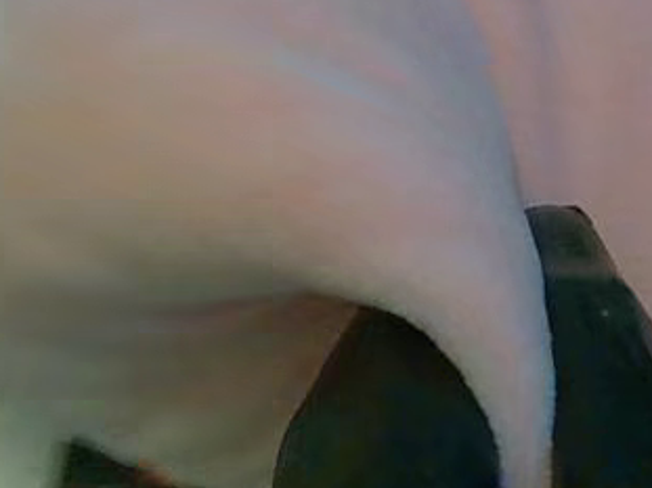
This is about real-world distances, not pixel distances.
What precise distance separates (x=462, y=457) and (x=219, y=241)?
0.086 ft

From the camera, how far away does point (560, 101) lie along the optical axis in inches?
4.05

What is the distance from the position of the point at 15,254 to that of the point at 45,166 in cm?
1.4

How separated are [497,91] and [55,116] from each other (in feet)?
0.16

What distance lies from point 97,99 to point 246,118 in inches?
0.66

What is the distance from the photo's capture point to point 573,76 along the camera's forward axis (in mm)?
104

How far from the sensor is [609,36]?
10.8 cm

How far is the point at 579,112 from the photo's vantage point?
0.10 metres

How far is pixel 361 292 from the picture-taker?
65mm

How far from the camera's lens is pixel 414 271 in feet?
0.21

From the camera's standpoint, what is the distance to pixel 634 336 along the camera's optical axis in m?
0.06

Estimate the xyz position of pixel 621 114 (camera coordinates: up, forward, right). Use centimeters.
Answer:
(1.6, 10.4, 3.7)

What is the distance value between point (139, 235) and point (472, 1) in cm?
5.2

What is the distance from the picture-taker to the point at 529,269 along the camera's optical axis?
6.5cm

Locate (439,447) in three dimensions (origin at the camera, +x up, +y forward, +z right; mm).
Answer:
(-14, 59, 8)

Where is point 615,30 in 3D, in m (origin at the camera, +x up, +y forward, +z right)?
(0.028, 0.108, 0.038)

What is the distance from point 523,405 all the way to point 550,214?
0.02 metres

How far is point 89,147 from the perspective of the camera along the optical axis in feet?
0.26
